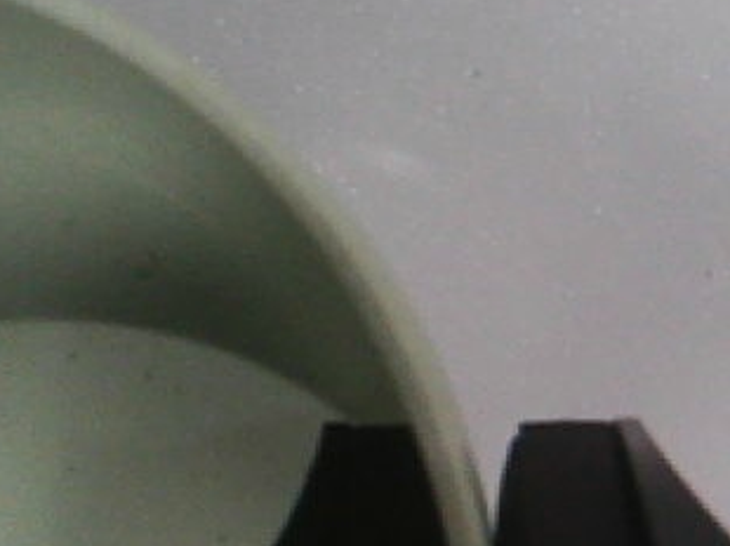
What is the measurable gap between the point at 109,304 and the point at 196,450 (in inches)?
0.93

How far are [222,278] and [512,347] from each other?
0.054 metres

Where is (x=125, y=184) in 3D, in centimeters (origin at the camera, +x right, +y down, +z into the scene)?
(-3.1, -1.2, 15.6)

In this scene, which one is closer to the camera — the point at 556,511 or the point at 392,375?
the point at 556,511

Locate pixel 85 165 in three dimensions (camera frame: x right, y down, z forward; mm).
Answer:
(-36, -14, 155)

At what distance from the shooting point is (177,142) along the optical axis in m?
0.159

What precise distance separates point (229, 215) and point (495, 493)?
2.61 inches

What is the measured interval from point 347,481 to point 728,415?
0.098 metres

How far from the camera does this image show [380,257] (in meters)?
0.190

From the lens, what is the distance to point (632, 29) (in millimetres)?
187

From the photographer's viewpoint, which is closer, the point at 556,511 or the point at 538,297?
the point at 556,511

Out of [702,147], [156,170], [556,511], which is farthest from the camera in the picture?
[702,147]

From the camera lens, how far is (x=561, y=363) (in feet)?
0.620

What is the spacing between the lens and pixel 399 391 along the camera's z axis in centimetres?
16.8

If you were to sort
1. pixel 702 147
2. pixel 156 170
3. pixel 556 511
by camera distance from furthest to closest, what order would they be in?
pixel 702 147 → pixel 156 170 → pixel 556 511

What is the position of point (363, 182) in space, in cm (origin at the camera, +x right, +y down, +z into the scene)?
(0.0, -1.5, 19.6)

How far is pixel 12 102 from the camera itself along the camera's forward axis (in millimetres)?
149

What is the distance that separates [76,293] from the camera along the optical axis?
0.165 meters

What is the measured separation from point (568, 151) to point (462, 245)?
0.024 meters

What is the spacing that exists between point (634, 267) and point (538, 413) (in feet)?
0.094

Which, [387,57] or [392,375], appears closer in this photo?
[392,375]

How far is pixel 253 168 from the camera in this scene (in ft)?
0.584

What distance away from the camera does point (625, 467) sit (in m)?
0.106
